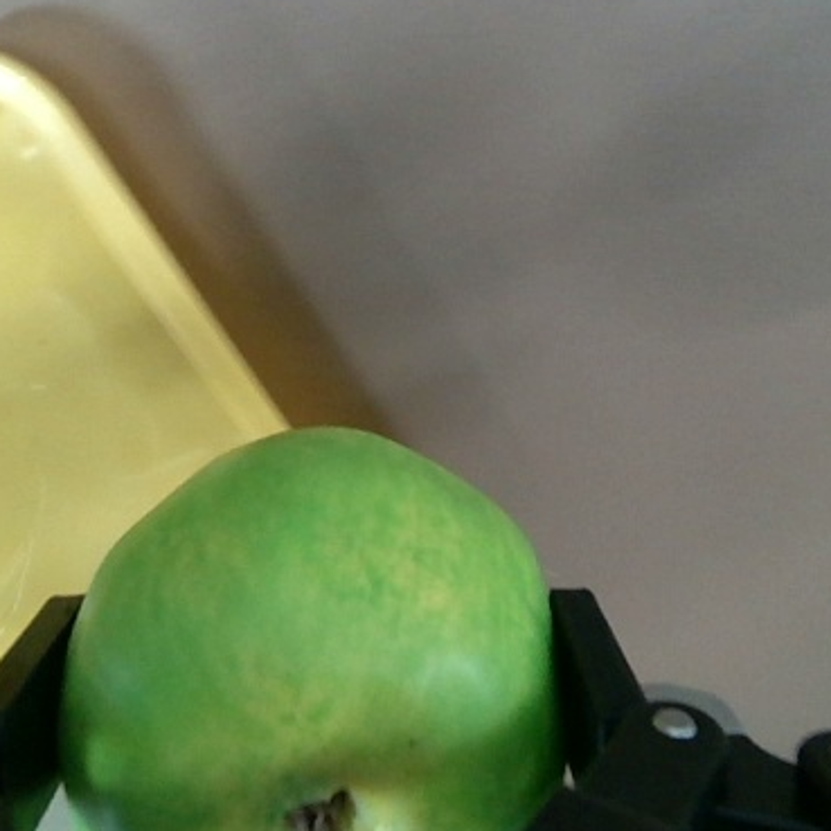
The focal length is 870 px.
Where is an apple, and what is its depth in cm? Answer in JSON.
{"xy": [311, 649], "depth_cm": 11.1}
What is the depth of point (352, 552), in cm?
11.8
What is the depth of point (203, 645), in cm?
11.0
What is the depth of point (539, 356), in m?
0.291
